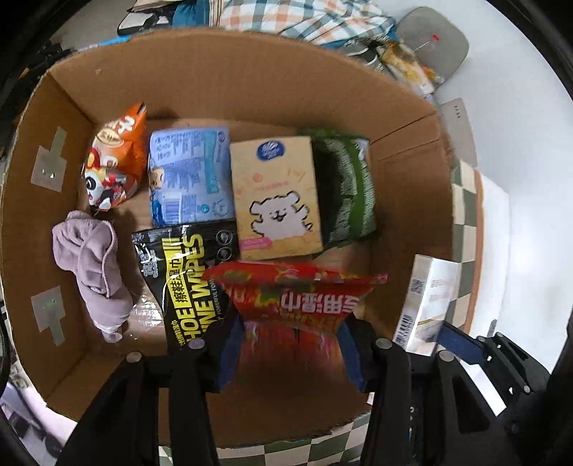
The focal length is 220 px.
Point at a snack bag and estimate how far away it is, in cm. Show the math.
Position in the image: (307, 296)
Edge pixels: (288, 323), (297, 263)
Span in the image = √((297 − 288)² + (323 − 263)²) = 61 px
Actual span ≈ 2.9 cm
Distance from the camera = focal length × actual span ÷ span in the image = 220 × 2.9 ÷ 61 = 10.5 cm
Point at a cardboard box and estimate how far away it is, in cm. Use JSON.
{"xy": [200, 76], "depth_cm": 11.2}
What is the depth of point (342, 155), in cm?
16.6
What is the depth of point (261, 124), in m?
0.188
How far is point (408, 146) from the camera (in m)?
0.178
